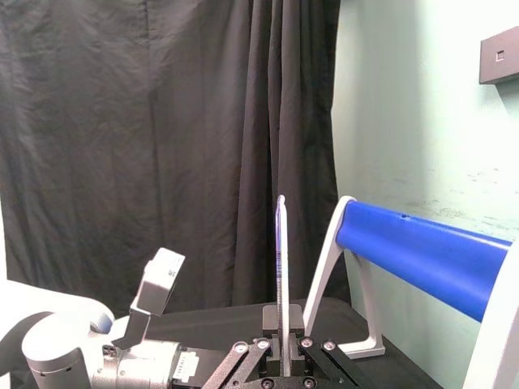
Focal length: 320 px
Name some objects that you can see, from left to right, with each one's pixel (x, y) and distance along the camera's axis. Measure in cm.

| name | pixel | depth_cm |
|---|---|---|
| black curtain | [130, 130] | 121.7 |
| blue and white rack | [476, 275] | 26.8 |
| gray wall box | [499, 53] | 59.9 |

